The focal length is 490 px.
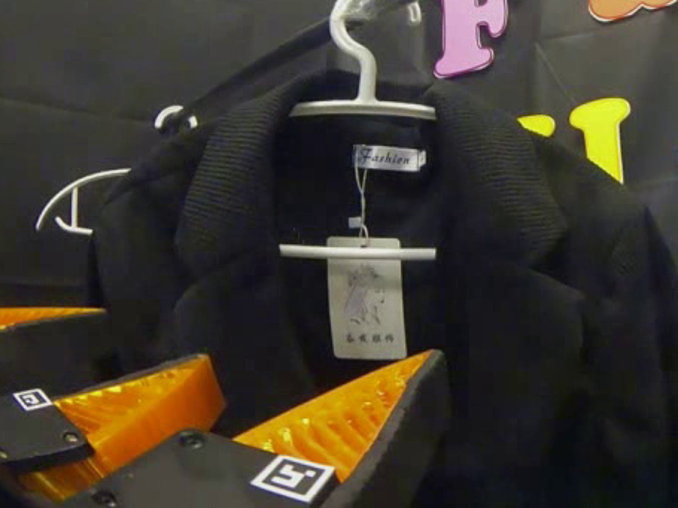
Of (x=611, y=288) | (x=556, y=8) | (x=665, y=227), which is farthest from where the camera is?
(x=556, y=8)

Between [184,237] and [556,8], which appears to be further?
[556,8]

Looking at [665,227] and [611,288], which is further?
[665,227]

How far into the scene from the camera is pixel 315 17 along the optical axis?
1284 millimetres

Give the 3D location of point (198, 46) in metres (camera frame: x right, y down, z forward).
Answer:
(-0.396, -0.515, 1.055)

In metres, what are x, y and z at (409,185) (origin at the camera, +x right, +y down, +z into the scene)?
(0.046, -0.051, 0.309)

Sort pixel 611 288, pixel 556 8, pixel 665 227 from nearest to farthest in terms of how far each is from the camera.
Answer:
pixel 611 288, pixel 665 227, pixel 556 8

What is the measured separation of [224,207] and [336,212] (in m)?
0.09

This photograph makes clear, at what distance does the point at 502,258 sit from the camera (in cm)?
24.3

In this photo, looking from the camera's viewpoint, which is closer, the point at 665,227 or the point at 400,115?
the point at 400,115

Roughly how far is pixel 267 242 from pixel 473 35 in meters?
0.96

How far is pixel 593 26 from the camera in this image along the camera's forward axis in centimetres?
76.8

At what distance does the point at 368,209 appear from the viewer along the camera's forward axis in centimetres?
31.8

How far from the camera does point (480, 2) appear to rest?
38.10 inches

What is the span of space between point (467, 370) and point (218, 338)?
0.15 meters

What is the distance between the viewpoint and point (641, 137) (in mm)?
692

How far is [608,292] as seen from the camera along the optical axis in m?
0.24

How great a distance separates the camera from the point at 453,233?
270mm

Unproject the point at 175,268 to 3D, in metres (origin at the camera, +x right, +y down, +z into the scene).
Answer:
(-0.109, 0.016, 0.299)

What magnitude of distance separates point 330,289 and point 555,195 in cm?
16.1

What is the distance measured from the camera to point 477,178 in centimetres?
24.6

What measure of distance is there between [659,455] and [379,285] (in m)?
0.22

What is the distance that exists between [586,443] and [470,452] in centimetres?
7.3
